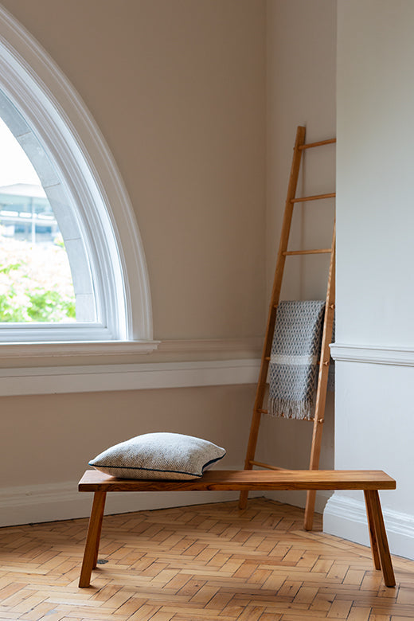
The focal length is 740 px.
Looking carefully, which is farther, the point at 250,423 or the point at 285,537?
the point at 250,423

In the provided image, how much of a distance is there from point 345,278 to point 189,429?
1411mm

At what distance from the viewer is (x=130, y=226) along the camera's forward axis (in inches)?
167

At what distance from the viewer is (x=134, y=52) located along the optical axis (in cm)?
427

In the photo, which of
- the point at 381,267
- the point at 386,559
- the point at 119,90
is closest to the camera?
the point at 386,559

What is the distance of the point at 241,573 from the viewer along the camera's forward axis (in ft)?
10.4

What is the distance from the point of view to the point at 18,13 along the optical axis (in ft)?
12.9

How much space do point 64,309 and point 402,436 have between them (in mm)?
2008

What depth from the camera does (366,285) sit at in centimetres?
363

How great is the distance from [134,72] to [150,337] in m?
1.53

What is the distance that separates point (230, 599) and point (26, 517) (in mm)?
1510

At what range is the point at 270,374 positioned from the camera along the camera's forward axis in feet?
14.3

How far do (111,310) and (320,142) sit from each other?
1.56m

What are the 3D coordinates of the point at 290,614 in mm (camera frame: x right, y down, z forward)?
(306, 1117, 2725)

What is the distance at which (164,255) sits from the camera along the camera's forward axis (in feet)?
14.4

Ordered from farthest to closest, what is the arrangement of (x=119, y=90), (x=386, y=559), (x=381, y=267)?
(x=119, y=90), (x=381, y=267), (x=386, y=559)

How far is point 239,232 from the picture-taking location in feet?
15.4

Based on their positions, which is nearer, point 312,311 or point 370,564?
point 370,564

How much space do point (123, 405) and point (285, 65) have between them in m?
2.32

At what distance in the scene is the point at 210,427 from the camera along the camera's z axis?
4578mm

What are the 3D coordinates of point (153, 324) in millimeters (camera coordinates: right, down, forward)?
(-315, 82, 4348)

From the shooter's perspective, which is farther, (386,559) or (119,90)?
(119,90)

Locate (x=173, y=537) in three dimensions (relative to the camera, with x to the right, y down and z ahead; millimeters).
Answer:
(-167, 1147, 3738)
